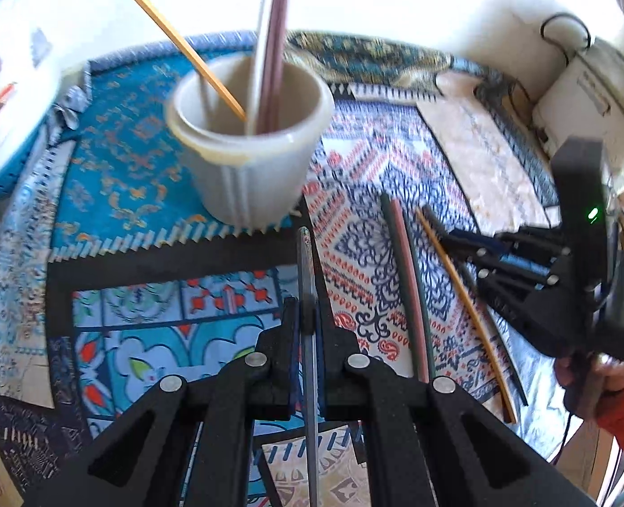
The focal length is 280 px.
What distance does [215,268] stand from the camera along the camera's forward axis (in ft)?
0.61

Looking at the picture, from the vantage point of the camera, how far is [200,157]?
0.388 ft

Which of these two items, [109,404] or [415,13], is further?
[415,13]

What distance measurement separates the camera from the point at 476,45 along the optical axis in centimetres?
27.3

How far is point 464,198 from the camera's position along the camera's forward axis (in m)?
0.25

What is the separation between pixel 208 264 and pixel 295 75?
14.0cm

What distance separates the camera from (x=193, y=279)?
0.18m

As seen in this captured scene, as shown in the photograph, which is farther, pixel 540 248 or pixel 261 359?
pixel 540 248

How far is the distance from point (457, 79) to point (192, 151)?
0.42m

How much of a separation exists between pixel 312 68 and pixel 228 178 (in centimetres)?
24.8

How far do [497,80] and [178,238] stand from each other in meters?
0.51

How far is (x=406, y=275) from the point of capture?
0.674ft

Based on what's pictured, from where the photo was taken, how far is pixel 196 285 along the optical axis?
0.18 metres

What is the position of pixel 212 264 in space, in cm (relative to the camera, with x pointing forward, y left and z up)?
(18.6, 7.0, -0.8)

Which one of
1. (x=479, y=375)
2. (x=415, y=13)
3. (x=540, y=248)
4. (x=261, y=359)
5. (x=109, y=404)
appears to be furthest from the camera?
(x=415, y=13)

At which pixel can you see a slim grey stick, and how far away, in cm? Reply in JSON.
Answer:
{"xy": [307, 289], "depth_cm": 12.8}

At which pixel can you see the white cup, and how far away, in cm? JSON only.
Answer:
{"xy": [255, 159], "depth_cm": 11.7}

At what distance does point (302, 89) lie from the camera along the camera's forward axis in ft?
0.48

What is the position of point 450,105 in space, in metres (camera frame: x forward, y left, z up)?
(0.318, -0.201, 0.209)
